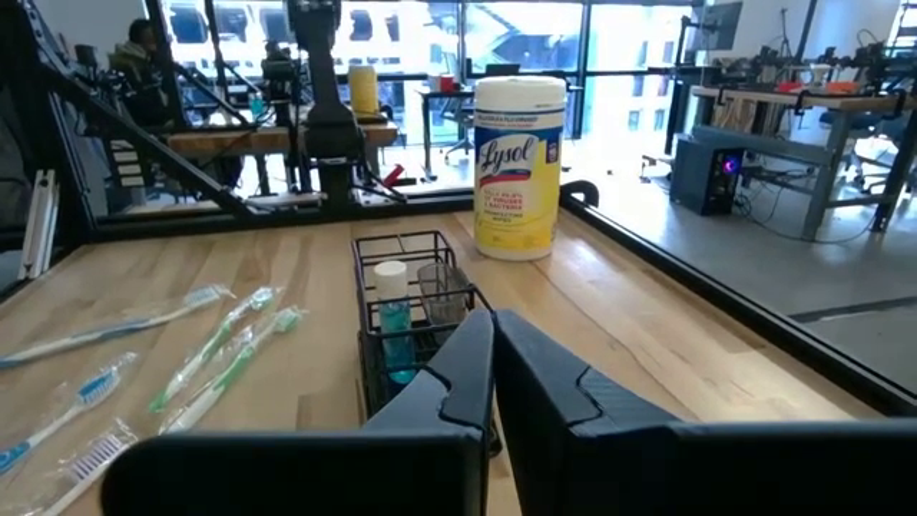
**How far off are the gripper fingertips from the white cap at <390, 271>? In millimetres, please. No need to be exact.**
About 226 millimeters

**Whether the toothbrush at <288, 317> is to the gripper's right. Write 1 for yes and 0 for no.**
0

